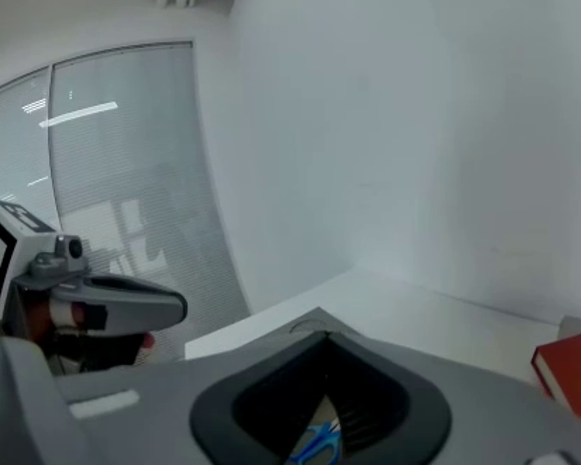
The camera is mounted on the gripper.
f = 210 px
| the spot at pixel (477, 350) observed depth (centimetres) | 25.6 |
| camera depth of the spot at pixel (212, 172) (centimetres) | 142.3 |
| depth reading for the spot at pixel (482, 176) (centimetres) | 28.8 |
| line length the spot at pixel (212, 172) to the spot at pixel (482, 176) (centimetres) | 147.2 |
| the spot at pixel (370, 307) depth (from camera) (centimetres) | 48.8 |
| distance camera to the spot at pixel (165, 151) (centimetres) | 128.6 |
